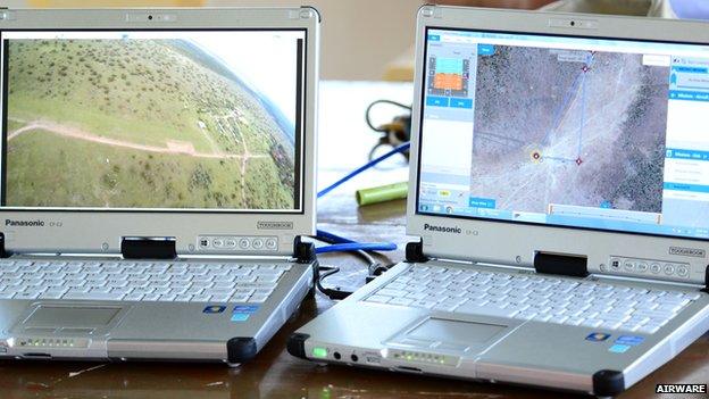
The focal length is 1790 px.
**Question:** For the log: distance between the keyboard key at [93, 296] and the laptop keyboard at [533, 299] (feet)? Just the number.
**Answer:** 1.2

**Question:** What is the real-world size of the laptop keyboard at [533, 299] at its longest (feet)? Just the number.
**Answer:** 0.9

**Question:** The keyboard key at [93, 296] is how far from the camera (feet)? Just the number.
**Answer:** 4.9

